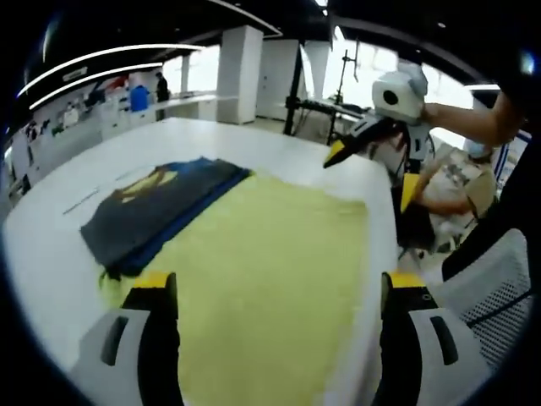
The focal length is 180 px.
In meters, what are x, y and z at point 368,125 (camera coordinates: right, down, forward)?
(0.137, -0.110, 0.230)

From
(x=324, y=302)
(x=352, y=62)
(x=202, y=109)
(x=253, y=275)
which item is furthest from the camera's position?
(x=202, y=109)

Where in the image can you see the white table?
(59, 228)

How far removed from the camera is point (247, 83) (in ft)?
11.89

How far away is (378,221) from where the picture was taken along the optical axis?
0.28 m

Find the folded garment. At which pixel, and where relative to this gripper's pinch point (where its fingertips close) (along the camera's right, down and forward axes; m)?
[157,211], offset (-0.179, -0.030, 0.104)

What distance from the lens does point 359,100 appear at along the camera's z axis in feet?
11.35

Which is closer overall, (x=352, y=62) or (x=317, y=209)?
(x=317, y=209)

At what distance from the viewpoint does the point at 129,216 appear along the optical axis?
209mm

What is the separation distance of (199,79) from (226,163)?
579.5cm

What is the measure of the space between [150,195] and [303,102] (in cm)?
65.9

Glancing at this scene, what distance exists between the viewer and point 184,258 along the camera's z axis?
17.8 cm

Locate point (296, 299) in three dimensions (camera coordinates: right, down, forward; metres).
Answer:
(0.018, 0.100, 0.158)

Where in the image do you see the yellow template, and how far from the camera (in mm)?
(270, 254), 204 mm

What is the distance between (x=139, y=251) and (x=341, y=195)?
0.34 m

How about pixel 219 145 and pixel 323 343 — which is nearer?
pixel 323 343

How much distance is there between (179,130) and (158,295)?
2.449ft

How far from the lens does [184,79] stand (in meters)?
4.32

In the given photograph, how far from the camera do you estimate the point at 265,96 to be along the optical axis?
14.515 feet

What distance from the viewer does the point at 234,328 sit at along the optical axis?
0.12 meters
